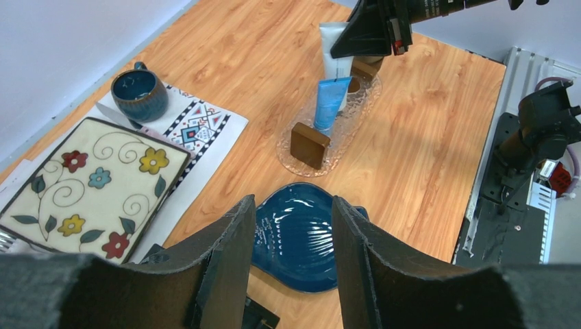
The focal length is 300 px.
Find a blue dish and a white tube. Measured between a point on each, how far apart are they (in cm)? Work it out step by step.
Blue dish: pixel (293, 255), depth ≈ 42.4 cm
White tube: pixel (338, 65), depth ≈ 41.0 cm
Difference across the image ≈ 27.4 cm
Depth difference = 42.4 - 41.0 = 1.4 cm
Distance = √(difference across the image² + depth difference²) = √(27.4² + 1.4²) = 27.4 cm
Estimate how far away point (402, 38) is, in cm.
32.9
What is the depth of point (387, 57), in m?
0.641
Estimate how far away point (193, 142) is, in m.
0.525
